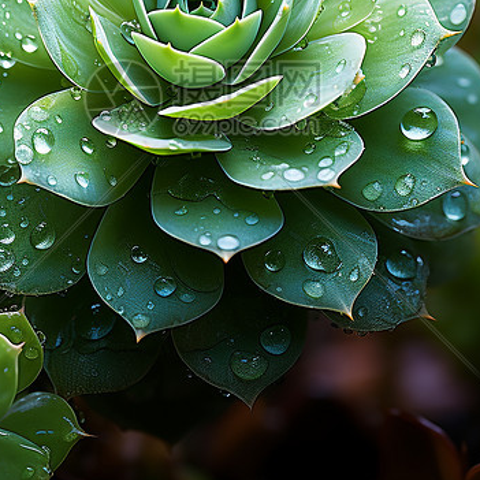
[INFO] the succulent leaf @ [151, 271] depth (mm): 217
